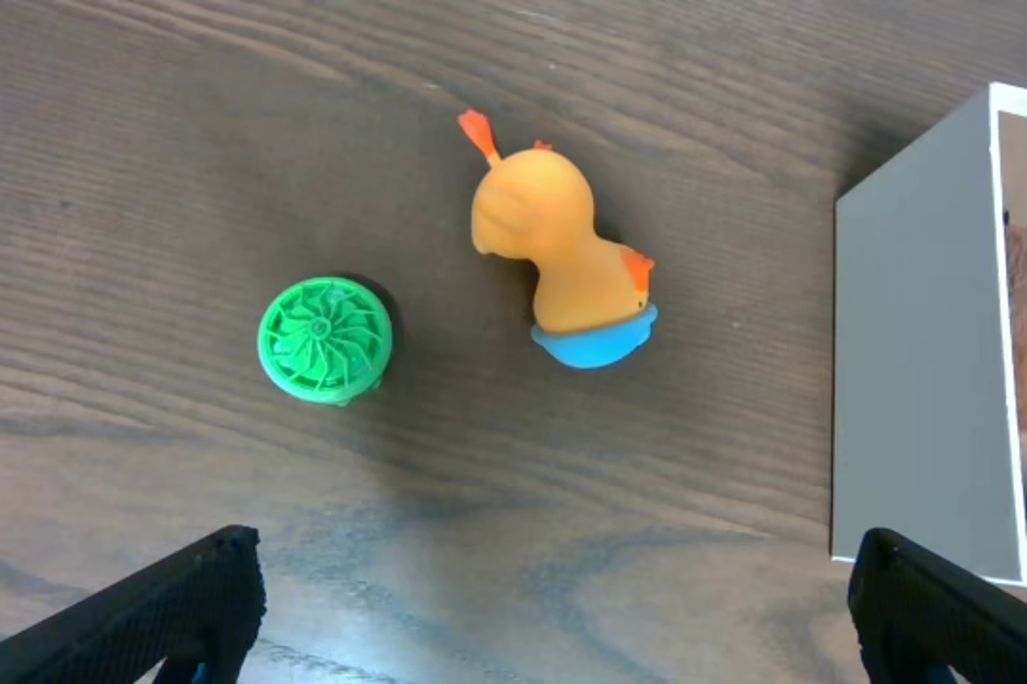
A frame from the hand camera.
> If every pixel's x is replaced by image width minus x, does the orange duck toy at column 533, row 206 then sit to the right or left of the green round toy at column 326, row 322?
left
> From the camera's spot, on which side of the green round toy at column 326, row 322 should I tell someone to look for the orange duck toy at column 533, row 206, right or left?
right
